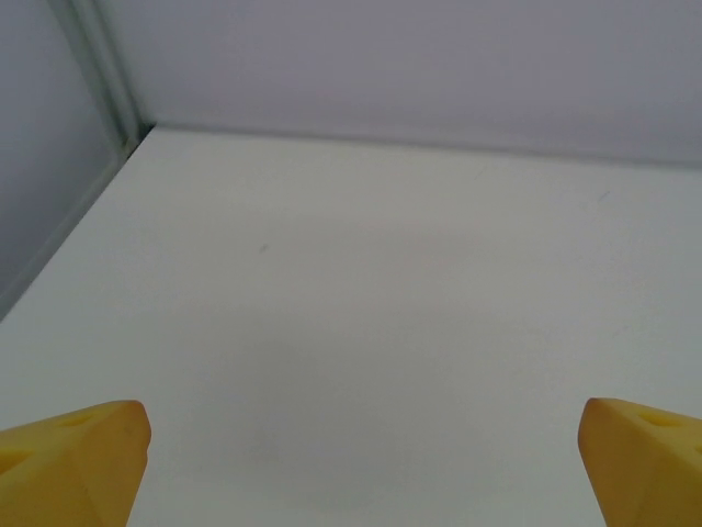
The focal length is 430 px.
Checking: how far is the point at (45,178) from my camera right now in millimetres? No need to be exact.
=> 326 millimetres
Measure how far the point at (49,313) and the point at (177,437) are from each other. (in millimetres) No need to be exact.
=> 120 millimetres
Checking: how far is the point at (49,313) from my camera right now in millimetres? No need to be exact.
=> 261 millimetres
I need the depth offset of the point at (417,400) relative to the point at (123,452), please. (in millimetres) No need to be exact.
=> 158 millimetres
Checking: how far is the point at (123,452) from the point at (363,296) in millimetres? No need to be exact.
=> 210 millimetres
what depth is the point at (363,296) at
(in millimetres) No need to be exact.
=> 287 millimetres
